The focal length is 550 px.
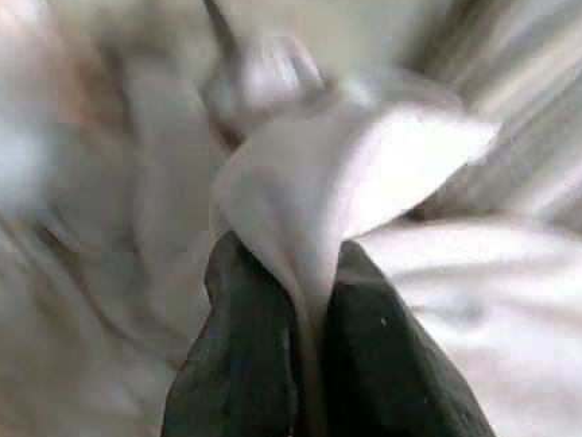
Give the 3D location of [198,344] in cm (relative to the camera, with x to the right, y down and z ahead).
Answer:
(-1.1, 1.5, 6.4)

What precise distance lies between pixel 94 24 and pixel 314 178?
0.626 feet

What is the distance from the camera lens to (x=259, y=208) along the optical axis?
0.250 ft

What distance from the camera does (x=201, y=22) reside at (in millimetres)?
202

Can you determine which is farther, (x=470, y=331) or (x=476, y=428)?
(x=470, y=331)

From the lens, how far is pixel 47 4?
0.22 metres

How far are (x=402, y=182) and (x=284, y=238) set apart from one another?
32mm

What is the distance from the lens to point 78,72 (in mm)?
227

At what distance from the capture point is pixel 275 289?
0.07 m

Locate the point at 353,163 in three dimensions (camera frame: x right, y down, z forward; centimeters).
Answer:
(0.9, -0.8, 8.1)

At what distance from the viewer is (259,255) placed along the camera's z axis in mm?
73

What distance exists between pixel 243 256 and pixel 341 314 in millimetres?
16

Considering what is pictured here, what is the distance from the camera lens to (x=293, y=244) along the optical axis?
7.2 centimetres

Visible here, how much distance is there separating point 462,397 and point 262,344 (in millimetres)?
23

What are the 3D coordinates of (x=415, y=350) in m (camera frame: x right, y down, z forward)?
(0.014, 0.015, 0.063)

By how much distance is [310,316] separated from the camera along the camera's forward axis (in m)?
0.07

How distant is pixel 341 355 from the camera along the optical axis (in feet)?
0.21
